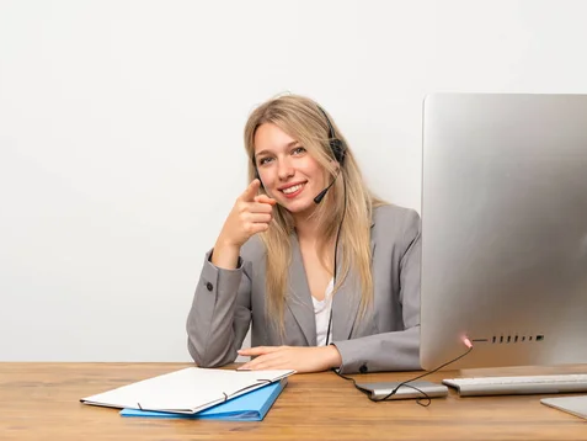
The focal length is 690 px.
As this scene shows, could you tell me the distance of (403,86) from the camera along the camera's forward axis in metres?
2.29

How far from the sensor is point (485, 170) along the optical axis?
1.04 metres

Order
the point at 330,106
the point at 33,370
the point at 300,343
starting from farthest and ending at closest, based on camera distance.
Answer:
the point at 330,106 → the point at 300,343 → the point at 33,370

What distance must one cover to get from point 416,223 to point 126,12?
1199mm

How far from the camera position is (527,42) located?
231 cm

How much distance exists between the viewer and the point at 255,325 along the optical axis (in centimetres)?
203

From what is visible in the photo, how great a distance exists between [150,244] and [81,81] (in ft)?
1.95

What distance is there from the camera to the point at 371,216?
2.05 meters

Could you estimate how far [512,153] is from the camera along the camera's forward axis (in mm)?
1039

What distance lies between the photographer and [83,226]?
7.66 ft

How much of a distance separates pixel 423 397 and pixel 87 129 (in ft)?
5.20

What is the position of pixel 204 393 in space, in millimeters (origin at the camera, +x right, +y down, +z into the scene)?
(-145, 283, 1131)

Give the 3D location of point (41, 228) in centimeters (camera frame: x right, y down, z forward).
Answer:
(-85, 3, 234)

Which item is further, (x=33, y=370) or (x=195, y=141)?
(x=195, y=141)

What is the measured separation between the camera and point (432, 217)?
3.43 ft

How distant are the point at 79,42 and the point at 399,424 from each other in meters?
1.82

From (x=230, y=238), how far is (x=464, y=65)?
3.61 feet

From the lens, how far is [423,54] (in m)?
2.30

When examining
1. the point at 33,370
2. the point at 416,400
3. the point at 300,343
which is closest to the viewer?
the point at 416,400

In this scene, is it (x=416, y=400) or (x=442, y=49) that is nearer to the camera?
(x=416, y=400)

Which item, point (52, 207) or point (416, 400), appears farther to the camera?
point (52, 207)

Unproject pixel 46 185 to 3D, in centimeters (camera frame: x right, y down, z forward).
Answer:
(-83, -12, 233)

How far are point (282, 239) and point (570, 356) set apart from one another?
1.05 m
